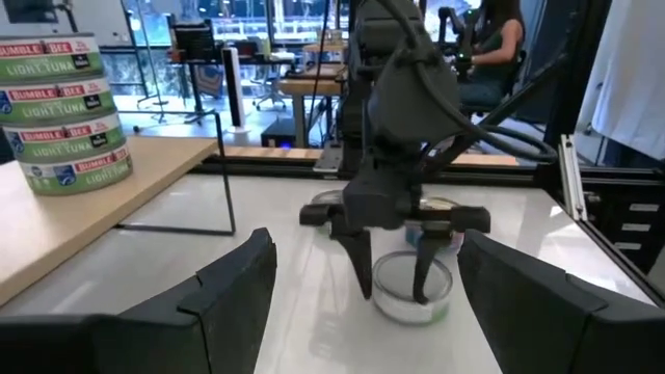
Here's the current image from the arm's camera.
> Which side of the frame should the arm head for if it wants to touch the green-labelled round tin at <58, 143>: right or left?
Left.
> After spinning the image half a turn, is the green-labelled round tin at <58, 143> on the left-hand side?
No.
